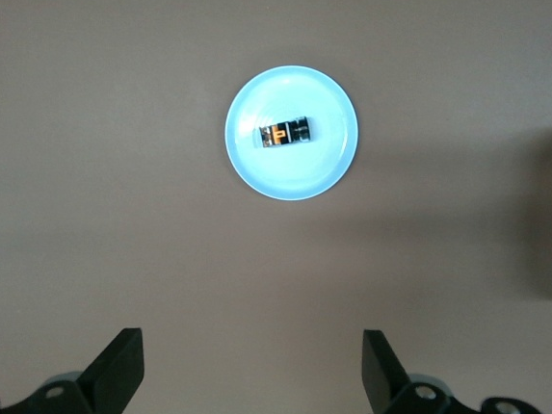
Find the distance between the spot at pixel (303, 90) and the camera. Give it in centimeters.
52.2 centimeters
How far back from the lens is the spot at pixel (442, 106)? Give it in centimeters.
52.1 centimeters
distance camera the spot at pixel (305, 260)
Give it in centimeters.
57.5 centimeters
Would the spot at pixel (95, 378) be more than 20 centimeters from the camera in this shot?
no
